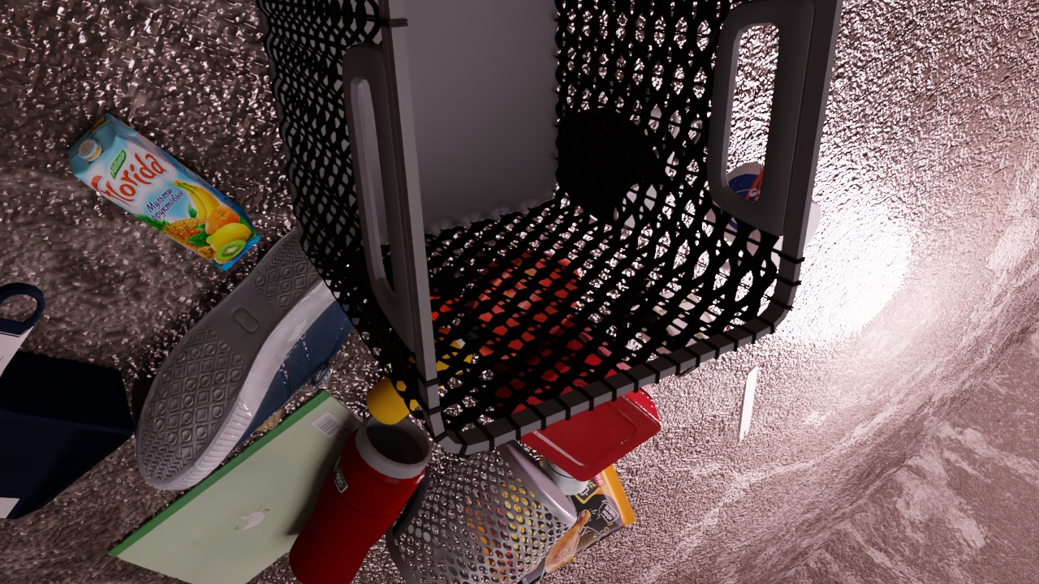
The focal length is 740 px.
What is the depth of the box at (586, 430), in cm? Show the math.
Opposite edges: (542, 377), (660, 424)
Physical span ≈ 14.0 cm
Apparent span = √((660 - 542)² + (424 - 377)²) = 127 px
Distance from the camera = focal length × physical span / apparent span = 740 × 14.0 / 127 = 81.6 cm
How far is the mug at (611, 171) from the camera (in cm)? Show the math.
Opposite edges: (608, 108), (609, 223)
Physical span ≈ 10.1 cm
Apparent span = √((609 - 608)² + (223 - 108)²) = 115 px
Distance from the camera = focal length × physical span / apparent span = 740 × 10.1 / 115 = 65.0 cm
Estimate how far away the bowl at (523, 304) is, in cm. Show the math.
Opposite edges: (467, 303), (575, 303)
Physical span ≈ 10.8 cm
Apparent span = 575 - 467 = 108 px
Distance from the camera = focal length × physical span / apparent span = 740 × 10.8 / 108 = 74.0 cm
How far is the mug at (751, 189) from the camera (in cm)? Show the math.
Opposite edges: (726, 175), (813, 235)
Physical span ≈ 12.2 cm
Apparent span = √((813 - 726)² + (235 - 175)²) = 106 px
Distance from the camera = focal length × physical span / apparent span = 740 × 12.2 / 106 = 85.2 cm
